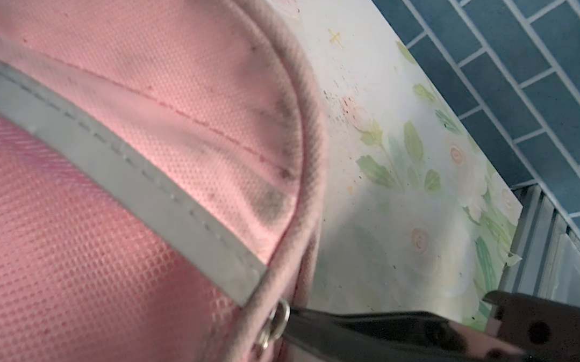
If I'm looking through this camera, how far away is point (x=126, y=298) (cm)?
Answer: 7.9 cm
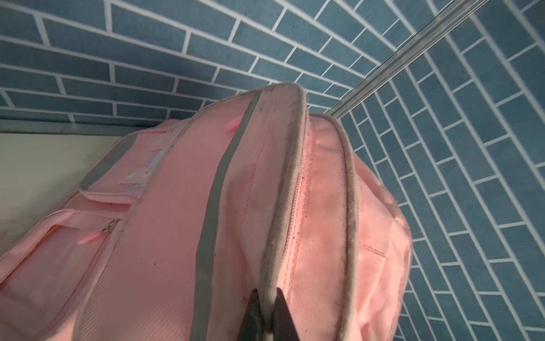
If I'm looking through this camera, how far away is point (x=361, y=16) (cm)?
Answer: 35.4 cm
